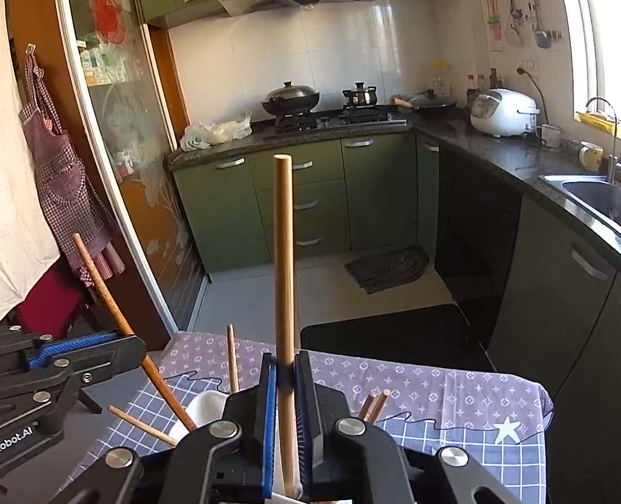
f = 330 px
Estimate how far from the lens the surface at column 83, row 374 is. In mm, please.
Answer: Roughly 112 millimetres from the viewpoint.
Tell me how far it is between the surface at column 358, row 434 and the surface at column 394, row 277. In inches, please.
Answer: Looks like 69.5 inches.
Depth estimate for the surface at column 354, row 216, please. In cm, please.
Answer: Roughly 181.3 centimetres.
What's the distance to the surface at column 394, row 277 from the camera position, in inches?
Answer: Roughly 69.9 inches.
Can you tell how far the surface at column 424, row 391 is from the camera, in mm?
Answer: Its depth is about 396 millimetres.
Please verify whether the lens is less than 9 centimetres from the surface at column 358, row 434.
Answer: yes
